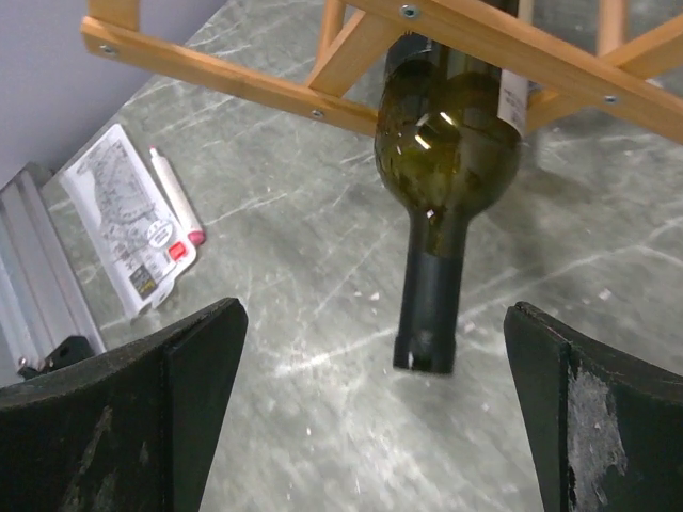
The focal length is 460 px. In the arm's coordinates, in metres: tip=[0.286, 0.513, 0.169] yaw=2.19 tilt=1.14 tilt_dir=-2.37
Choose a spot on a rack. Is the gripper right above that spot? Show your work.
Rack: pixel (599, 80)
Where the gripper would land: (426, 329)
Gap right in the picture ≈ 0.082 m
Gap up in the picture ≈ 0.103 m
Picture right, in the arm's axes = (cos(yaw), sin(yaw)) = (cos(2.19), sin(2.19)) = (-0.580, 0.814)
Picture up, in the arm's axes = (-sin(yaw), cos(yaw)) = (-0.814, -0.580)
Move = gap right × picture right + gap up × picture up = 0.082 × (-0.580, 0.814) + 0.103 × (-0.814, -0.580) = (-0.131, 0.007) m
Goal = tip + move = (0.286, 0.513) + (-0.131, 0.007) = (0.155, 0.520) m
Distance to move = √((-0.131)² + 0.007²) = 0.131 m
Lined up (within 0.02 m)? 0.131 ≥ 0.02, so no
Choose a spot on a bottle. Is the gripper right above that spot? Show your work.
Bottle: pixel (451, 112)
Where the gripper would land: (426, 329)
Gap right in the picture ≈ 0.018 m
Gap up in the picture ≈ 0.098 m
Picture right, in the arm's axes = (cos(yaw), sin(yaw)) = (cos(2.19), sin(2.19)) = (-0.580, 0.814)
Picture up, in the arm's axes = (-sin(yaw), cos(yaw)) = (-0.814, -0.580)
Move = gap right × picture right + gap up × picture up = 0.018 × (-0.580, 0.814) + 0.098 × (-0.814, -0.580) = (-0.090, -0.042) m
Goal = tip + move = (0.286, 0.513) + (-0.090, -0.042) = (0.196, 0.471) m
Distance to move = √((-0.090)² + (-0.042)²) = 0.099 m
Lined up (within 0.02 m)? 0.099 ≥ 0.02, so no
